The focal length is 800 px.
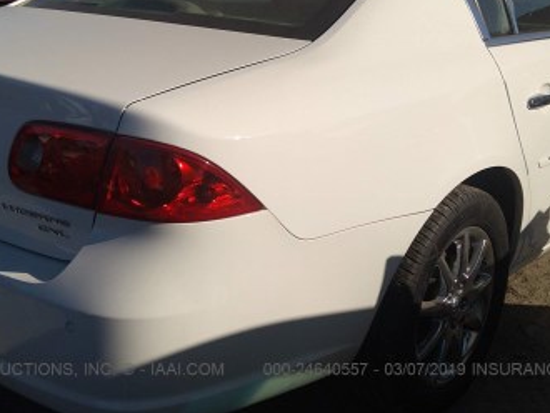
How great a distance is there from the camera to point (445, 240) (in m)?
2.32

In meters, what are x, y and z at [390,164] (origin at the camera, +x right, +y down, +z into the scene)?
(0.30, -0.11, 2.10)

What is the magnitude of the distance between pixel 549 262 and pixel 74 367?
2.71 metres

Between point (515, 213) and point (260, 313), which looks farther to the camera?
point (515, 213)

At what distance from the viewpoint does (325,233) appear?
1.96 meters

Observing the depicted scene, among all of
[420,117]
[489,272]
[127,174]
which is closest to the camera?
[127,174]

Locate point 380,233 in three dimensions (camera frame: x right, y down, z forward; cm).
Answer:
(27, 7, 210)

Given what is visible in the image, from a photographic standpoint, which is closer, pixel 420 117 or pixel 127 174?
pixel 127 174

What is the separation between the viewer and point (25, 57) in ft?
6.79

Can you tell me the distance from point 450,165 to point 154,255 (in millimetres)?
951

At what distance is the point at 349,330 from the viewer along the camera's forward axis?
2123 mm

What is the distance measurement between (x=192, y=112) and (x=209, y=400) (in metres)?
0.68

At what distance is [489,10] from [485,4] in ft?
0.08

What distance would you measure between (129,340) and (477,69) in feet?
4.44

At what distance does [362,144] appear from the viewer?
2021 mm

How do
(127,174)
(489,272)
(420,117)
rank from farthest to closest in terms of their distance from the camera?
(489,272) > (420,117) > (127,174)

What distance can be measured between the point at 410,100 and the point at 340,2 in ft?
1.22

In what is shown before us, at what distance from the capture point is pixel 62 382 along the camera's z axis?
6.09ft

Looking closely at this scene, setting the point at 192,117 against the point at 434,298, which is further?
the point at 434,298

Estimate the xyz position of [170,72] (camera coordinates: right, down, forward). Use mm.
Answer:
(-254, -327, 1932)

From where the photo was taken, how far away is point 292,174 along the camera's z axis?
1881 mm

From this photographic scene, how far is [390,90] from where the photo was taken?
2136 millimetres

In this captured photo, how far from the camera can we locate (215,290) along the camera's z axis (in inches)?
70.4
